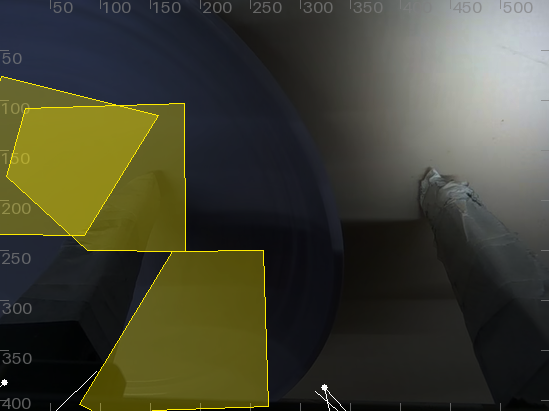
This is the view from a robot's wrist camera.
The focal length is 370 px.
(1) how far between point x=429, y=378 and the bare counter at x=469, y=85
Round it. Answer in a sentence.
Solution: The vector from point x=429, y=378 to the bare counter at x=469, y=85 has a length of 13 centimetres.
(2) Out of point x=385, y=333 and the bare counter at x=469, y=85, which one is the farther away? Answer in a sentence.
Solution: Of point x=385, y=333 and the bare counter at x=469, y=85, the more remote from the camera is point x=385, y=333.
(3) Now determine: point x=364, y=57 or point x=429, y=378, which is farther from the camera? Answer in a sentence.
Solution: Of point x=364, y=57 and point x=429, y=378, the one farther from the camera is point x=429, y=378.
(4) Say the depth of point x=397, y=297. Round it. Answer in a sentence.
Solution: In this image, the depth of point x=397, y=297 is roughly 15 centimetres.
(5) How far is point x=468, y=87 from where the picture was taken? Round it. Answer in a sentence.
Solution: Along the camera's viewing axis, point x=468, y=87 is 10 centimetres out.
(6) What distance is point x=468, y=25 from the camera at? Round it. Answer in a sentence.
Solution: Relative to the camera, point x=468, y=25 sits at a depth of 10 centimetres.
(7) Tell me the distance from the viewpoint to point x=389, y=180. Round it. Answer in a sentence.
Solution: Measured from the camera, point x=389, y=180 is 12 centimetres away.
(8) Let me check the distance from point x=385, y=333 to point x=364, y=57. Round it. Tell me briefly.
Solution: Straight-line distance, point x=385, y=333 to point x=364, y=57: 11 centimetres.
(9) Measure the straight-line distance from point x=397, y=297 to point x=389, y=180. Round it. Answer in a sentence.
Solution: The actual distance between point x=397, y=297 and point x=389, y=180 is close to 5 centimetres.
